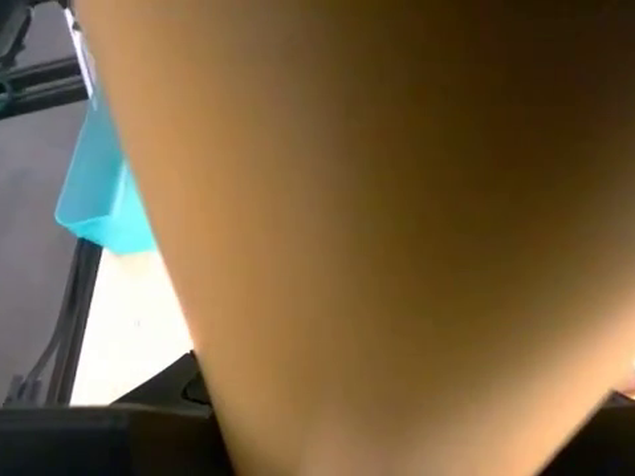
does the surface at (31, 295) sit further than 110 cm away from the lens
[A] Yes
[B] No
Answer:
[A]
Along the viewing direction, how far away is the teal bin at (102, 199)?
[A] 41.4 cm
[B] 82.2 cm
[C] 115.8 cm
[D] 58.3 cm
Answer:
[A]
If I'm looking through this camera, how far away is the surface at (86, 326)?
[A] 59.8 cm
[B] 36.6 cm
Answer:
[B]
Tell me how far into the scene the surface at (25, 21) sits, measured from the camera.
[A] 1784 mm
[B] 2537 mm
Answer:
[B]
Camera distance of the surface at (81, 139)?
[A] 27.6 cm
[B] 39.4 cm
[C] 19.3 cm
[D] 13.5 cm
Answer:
[B]
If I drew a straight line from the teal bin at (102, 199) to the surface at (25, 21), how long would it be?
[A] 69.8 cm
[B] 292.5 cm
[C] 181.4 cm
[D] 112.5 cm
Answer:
[B]
